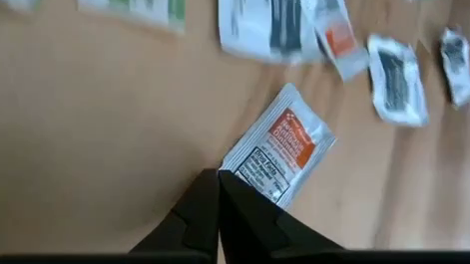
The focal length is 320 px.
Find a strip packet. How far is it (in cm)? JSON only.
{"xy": [455, 45], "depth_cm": 21.0}
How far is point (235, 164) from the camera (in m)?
0.109
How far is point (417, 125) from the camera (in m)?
0.180
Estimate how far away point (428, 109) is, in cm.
18.9
